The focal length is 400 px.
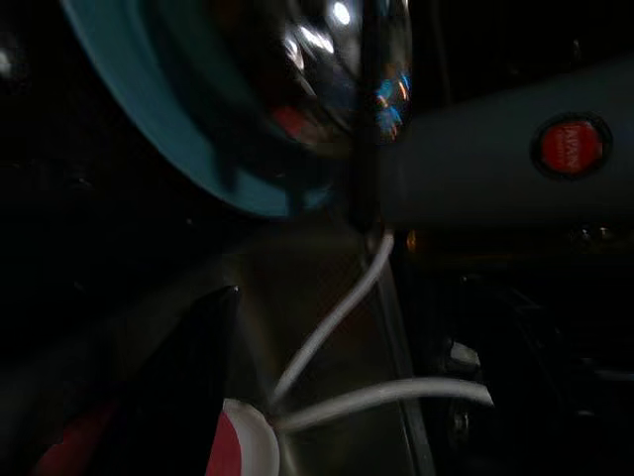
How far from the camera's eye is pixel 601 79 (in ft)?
0.952

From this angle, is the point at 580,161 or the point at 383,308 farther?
the point at 383,308

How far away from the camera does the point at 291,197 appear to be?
218 mm

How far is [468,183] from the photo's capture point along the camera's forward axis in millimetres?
330

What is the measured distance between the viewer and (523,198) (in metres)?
0.312

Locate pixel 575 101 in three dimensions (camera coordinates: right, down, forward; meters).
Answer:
(0.191, -0.095, 0.295)

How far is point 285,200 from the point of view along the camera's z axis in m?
0.215

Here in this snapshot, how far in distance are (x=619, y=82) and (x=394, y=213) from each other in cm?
19.0

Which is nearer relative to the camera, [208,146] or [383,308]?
[208,146]

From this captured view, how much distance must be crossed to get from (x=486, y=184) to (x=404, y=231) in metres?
0.095

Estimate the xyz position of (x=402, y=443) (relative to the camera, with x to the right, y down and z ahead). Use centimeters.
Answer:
(9.8, 24.5, 45.7)

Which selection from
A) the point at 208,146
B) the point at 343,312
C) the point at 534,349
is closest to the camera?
the point at 534,349

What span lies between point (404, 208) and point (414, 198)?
1.4cm

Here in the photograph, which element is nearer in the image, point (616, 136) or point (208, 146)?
point (208, 146)

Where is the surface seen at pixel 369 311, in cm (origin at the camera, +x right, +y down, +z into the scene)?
(5.3, 8.2, 40.5)

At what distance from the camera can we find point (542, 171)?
0.298 m

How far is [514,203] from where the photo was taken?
318 millimetres

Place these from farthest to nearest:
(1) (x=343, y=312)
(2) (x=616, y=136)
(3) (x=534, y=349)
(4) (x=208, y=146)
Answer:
(1) (x=343, y=312) > (2) (x=616, y=136) > (4) (x=208, y=146) > (3) (x=534, y=349)

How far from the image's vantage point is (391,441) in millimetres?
456

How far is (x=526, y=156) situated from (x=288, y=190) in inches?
7.88

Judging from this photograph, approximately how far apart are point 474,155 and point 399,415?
0.975ft

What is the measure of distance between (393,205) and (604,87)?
17.8cm

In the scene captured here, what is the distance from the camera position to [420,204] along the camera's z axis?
35.8 cm
